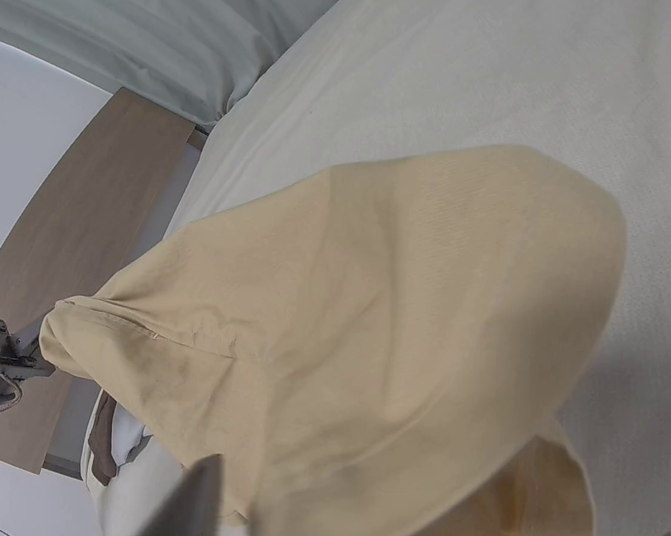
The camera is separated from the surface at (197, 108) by 122 cm.
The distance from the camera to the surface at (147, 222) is 101 cm.
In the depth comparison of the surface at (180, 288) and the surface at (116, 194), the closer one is the surface at (180, 288).
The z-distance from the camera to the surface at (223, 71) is 109 cm.
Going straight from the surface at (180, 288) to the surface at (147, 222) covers 101 cm.
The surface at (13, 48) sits 75 cm from the camera.
